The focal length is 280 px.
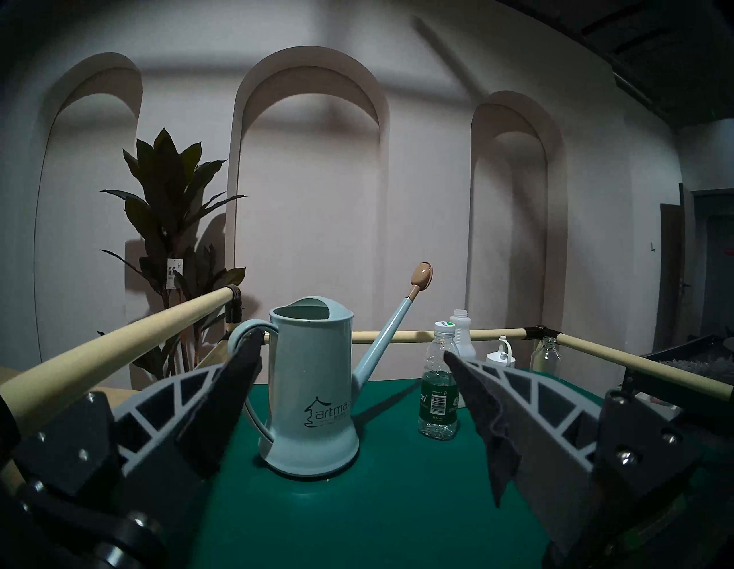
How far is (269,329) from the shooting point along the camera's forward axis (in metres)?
0.332

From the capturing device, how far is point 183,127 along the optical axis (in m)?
1.220

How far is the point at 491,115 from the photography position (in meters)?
1.812

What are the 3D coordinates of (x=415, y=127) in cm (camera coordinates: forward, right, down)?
(148.3, 30.4, -86.1)

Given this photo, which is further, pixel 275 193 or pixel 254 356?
pixel 275 193

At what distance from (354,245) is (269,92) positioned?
1013 millimetres

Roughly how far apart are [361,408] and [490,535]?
0.310 m

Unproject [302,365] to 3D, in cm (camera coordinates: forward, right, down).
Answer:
(33.0, -7.0, 10.0)

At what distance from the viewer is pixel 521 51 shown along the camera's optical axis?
1.620 m

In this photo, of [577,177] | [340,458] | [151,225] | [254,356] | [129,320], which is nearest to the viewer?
[254,356]

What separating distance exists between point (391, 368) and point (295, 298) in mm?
678

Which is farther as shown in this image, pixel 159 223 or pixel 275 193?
pixel 275 193

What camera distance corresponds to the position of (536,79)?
165.9cm

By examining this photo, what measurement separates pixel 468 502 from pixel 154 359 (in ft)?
4.153

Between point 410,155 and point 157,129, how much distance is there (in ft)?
4.294

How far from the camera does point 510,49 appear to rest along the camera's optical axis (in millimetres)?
1599

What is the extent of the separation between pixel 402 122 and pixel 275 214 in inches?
34.18

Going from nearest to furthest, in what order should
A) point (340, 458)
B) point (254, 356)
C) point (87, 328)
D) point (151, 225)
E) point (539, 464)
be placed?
point (539, 464) < point (254, 356) < point (340, 458) < point (151, 225) < point (87, 328)

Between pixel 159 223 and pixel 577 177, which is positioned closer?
pixel 159 223

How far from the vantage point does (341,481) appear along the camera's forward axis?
13.02 inches

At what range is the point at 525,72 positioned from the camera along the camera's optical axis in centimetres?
163.3

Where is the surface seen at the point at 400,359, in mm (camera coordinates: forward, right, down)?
(1576, 225, 439)

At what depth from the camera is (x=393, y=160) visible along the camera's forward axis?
1.465 meters
